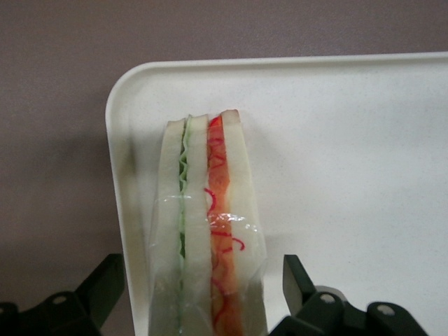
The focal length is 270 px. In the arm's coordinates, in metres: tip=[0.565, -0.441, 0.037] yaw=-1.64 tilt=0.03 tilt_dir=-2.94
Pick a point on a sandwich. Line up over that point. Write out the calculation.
Sandwich: at (206, 231)
Where the gripper would land: (205, 258)
Gap right in the image ~ 0.003 m
Gap up in the image ~ 0.030 m
Image right, in the arm's axes = (cos(yaw), sin(yaw)) = (cos(-1.64), sin(-1.64)) = (-0.069, -0.998)
Image up, in the arm's axes = (-sin(yaw), cos(yaw)) = (0.998, -0.069)
Move = gap right * image right + gap up * image up = 0.003 * (-0.069, -0.998) + 0.030 * (0.998, -0.069) = (0.030, -0.005) m
Goal = tip + move = (0.565, -0.441) + (0.030, -0.005) = (0.595, -0.446) m
Distance to move = sqrt(0.030**2 + (-0.005)**2) = 0.030 m
Already lined up (within 0.02 m)? 0.030 >= 0.02, so no
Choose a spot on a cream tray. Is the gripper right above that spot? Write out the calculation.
Cream tray: at (336, 154)
Where the gripper would land: (205, 258)
Gap right in the image ~ 0.088 m
Gap up in the image ~ 0.057 m
Image right, in the arm's axes = (cos(yaw), sin(yaw)) = (cos(-1.64), sin(-1.64)) = (-0.069, -0.998)
Image up, in the arm's axes = (-sin(yaw), cos(yaw)) = (0.998, -0.069)
Move = gap right * image right + gap up * image up = 0.088 * (-0.069, -0.998) + 0.057 * (0.998, -0.069) = (0.051, -0.092) m
Goal = tip + move = (0.565, -0.441) + (0.051, -0.092) = (0.616, -0.533) m
Distance to move = sqrt(0.051**2 + (-0.092)**2) = 0.105 m
Lined up (within 0.02 m)? 0.105 >= 0.02, so no
